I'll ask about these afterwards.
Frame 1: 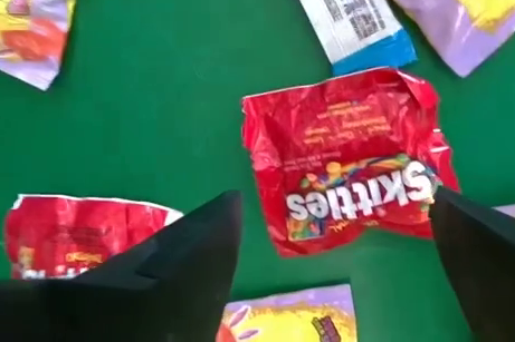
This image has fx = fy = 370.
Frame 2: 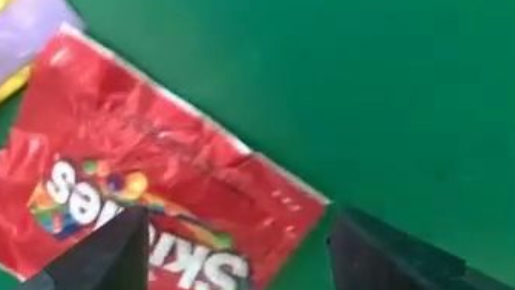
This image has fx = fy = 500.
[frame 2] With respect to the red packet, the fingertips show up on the right side of the frame.
